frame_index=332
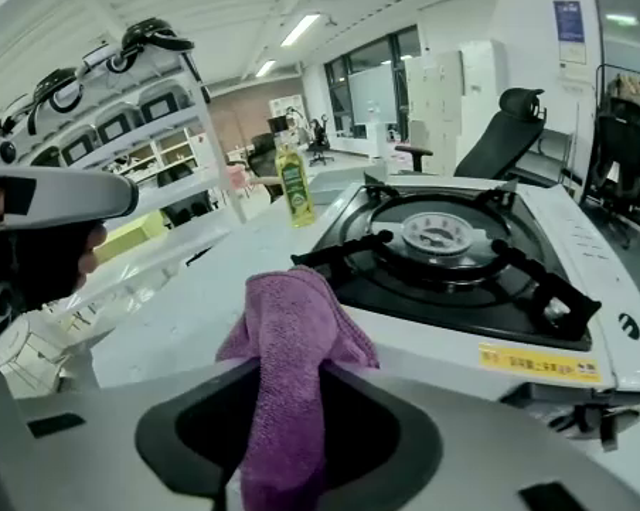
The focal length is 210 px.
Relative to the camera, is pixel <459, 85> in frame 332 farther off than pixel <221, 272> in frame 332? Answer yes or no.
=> Yes
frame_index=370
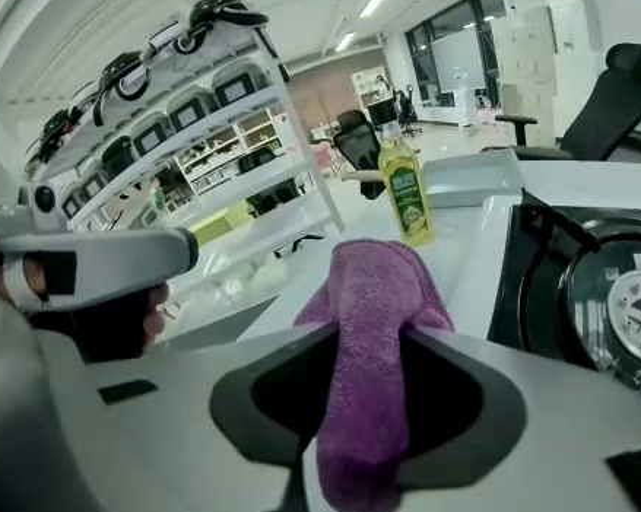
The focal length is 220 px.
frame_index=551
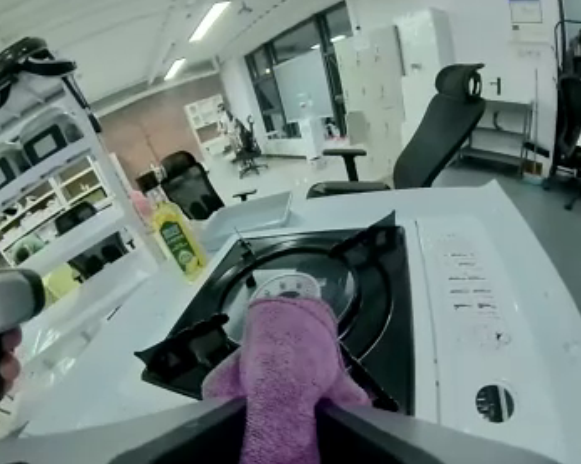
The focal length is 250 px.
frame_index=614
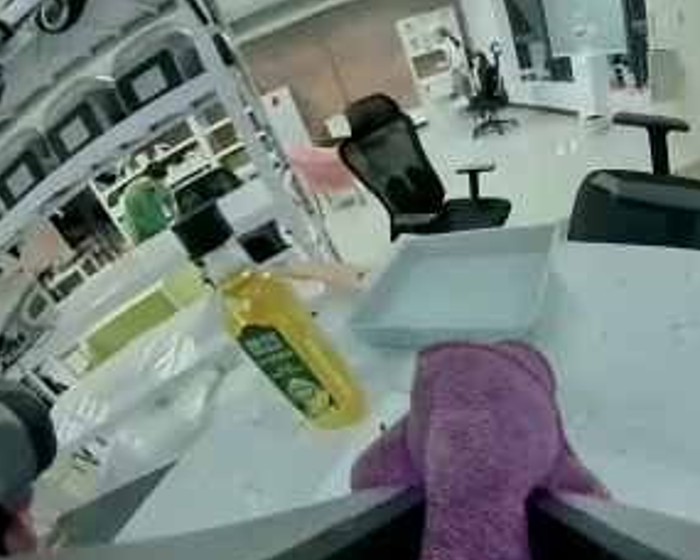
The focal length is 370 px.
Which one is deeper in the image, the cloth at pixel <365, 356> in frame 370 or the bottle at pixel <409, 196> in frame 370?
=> bottle
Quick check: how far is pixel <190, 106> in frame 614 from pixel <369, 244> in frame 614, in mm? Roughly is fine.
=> 2016
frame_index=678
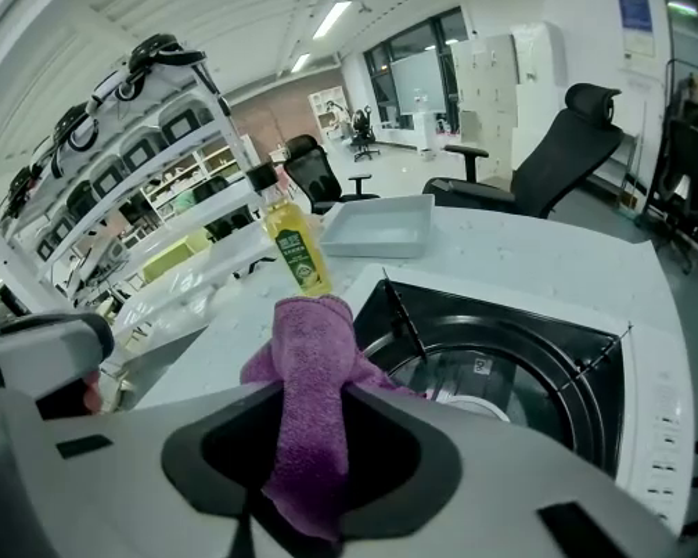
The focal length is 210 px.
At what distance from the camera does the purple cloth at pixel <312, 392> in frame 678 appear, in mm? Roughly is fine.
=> 82
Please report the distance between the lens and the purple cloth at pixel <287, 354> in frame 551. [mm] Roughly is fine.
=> 93
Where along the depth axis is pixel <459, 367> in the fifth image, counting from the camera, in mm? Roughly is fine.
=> 129
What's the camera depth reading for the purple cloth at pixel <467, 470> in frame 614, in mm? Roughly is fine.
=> 83
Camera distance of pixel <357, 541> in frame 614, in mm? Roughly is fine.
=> 68
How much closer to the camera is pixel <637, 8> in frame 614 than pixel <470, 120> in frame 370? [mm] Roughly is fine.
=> 384
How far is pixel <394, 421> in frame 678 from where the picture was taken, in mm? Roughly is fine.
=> 65
